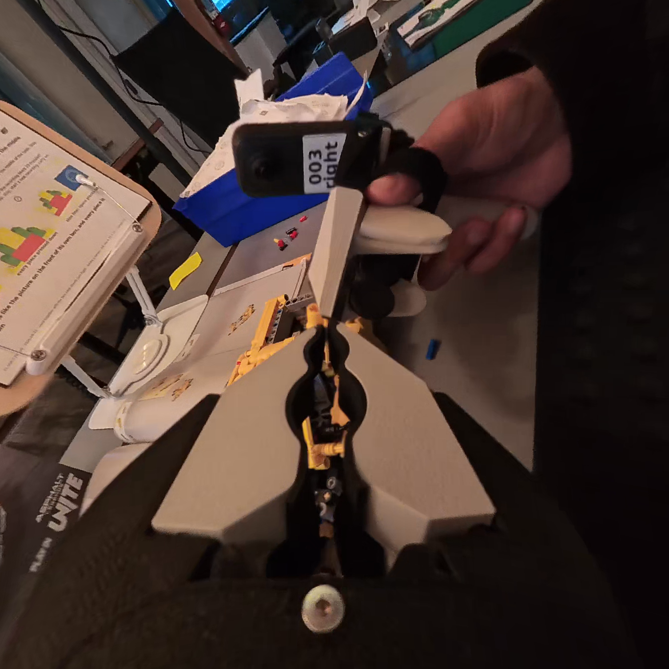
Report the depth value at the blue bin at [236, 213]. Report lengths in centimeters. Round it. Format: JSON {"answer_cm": 58}
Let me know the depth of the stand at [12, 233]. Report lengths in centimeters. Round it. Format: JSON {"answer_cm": 39}
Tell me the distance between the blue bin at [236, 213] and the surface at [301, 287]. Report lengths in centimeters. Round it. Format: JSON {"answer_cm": 23}
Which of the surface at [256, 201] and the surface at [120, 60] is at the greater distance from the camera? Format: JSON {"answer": "surface at [120, 60]"}
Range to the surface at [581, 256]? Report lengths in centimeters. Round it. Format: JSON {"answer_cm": 22}
